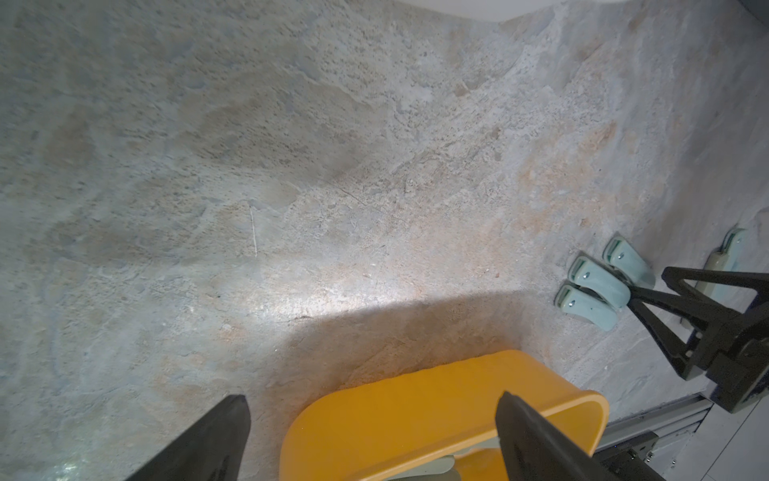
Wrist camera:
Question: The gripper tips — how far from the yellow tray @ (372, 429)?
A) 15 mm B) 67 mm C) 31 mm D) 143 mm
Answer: B) 67 mm

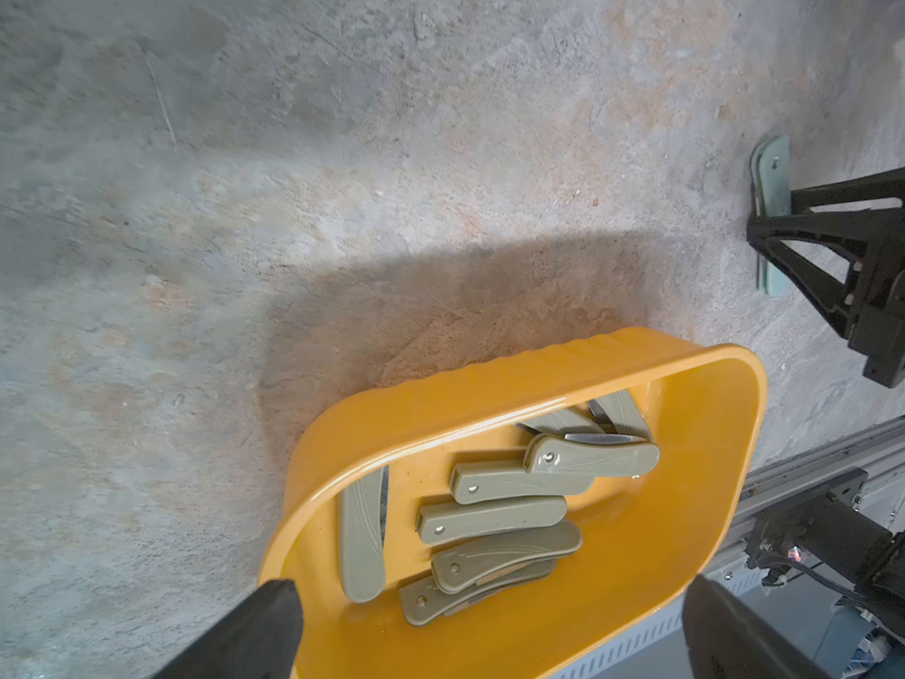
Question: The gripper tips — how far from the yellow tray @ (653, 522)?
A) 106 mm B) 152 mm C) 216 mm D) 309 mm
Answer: C) 216 mm

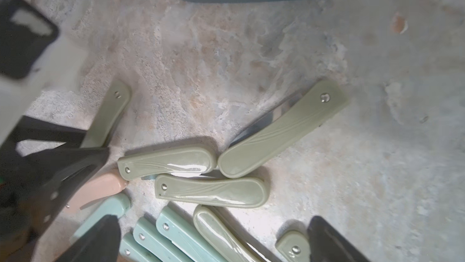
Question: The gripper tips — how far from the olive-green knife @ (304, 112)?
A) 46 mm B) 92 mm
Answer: B) 92 mm

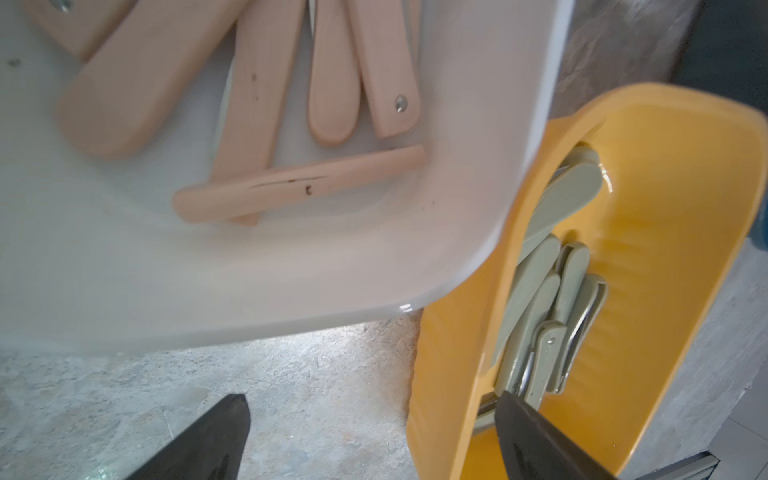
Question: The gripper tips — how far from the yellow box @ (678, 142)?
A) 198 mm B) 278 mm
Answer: A) 198 mm

